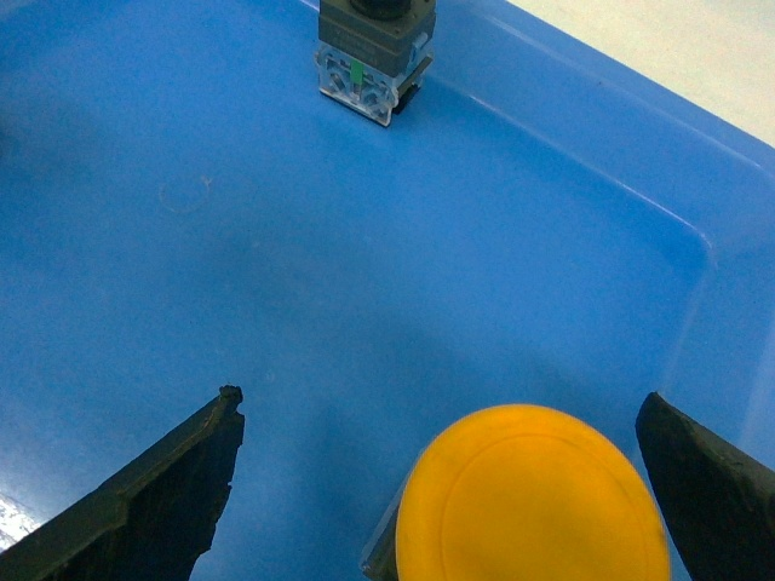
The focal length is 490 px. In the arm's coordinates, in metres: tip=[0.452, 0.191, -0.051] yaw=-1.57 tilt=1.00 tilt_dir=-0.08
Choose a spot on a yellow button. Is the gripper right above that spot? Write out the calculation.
Yellow button: pixel (533, 496)
Where the gripper would land: (408, 447)
Error right in the image ≈ 0.008 m
Error up in the image ≈ -0.020 m
Image right, in the arm's axes = (cos(yaw), sin(yaw)) = (cos(-1.57), sin(-1.57)) = (0.001, -1.000)
Image up, in the arm's axes = (-sin(yaw), cos(yaw)) = (1.000, 0.001)
Move = error right × image right + error up × image up = 0.008 × (0.001, -1.000) + (-0.020) × (1.000, 0.001) = (-0.020, -0.008) m
Target = tip + move = (0.452, 0.191) + (-0.020, -0.008) = (0.432, 0.183) m
Distance to move = √((-0.020)² + (-0.008)²) = 0.022 m
Lined up (within 0.02 m)? 0.022 ≥ 0.02, so no
